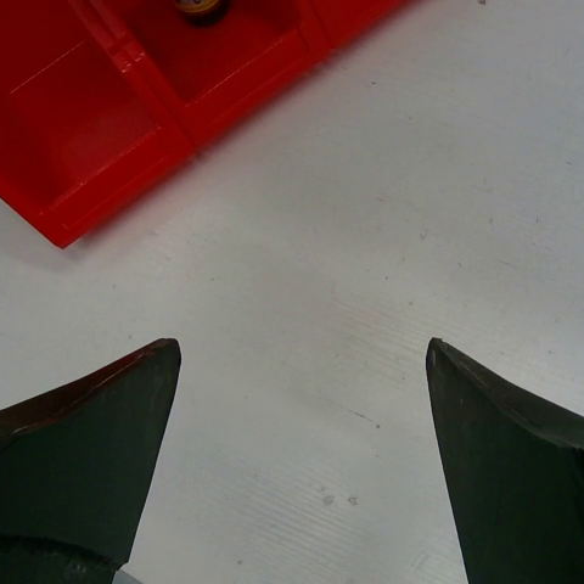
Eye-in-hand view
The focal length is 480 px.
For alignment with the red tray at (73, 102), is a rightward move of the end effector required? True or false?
False.
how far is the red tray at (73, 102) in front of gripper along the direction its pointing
28.8 cm.
